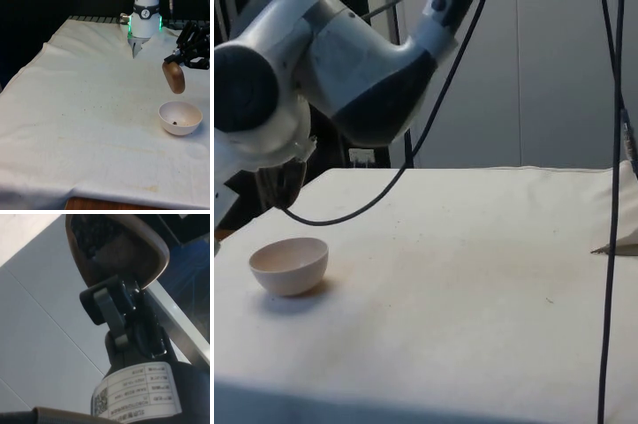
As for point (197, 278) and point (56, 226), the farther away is point (197, 278).
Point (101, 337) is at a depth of 1.43 m.
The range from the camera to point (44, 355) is 1.44 m.
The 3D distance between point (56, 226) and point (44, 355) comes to 0.66 m.
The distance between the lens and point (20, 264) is 1.34 m.
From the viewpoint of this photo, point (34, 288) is 1.36 m away.
